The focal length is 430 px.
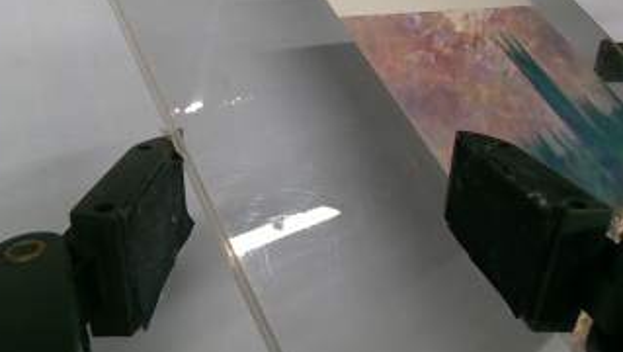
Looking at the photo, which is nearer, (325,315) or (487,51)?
(325,315)

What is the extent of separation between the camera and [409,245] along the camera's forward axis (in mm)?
159

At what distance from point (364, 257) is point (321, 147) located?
0.04 meters

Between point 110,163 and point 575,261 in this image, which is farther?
point 110,163

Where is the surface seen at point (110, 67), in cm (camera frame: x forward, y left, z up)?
(12.5, 6.2, 3.3)

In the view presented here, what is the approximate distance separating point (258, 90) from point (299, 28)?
0.131ft

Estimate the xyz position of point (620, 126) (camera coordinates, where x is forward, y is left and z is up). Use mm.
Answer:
(181, -128, 21)

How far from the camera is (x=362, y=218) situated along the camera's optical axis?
0.15 m

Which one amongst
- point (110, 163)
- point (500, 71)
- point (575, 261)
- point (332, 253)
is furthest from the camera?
point (500, 71)

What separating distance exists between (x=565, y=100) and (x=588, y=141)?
2.0 centimetres

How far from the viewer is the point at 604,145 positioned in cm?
16.7

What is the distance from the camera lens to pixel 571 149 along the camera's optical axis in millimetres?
155

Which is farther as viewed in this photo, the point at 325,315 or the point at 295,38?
the point at 295,38

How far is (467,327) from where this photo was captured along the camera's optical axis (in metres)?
0.16

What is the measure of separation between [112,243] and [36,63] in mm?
79

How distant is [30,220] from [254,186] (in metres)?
0.06

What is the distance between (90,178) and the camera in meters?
0.11

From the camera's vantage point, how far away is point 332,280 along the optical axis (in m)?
0.14

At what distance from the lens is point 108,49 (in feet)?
0.42

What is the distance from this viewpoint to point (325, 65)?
0.564ft

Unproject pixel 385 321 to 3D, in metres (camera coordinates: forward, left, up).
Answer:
(0.143, -0.024, -0.048)

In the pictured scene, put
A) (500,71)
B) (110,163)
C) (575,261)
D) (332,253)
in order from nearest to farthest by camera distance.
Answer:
(575,261) < (110,163) < (332,253) < (500,71)

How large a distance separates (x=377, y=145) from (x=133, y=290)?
118 millimetres
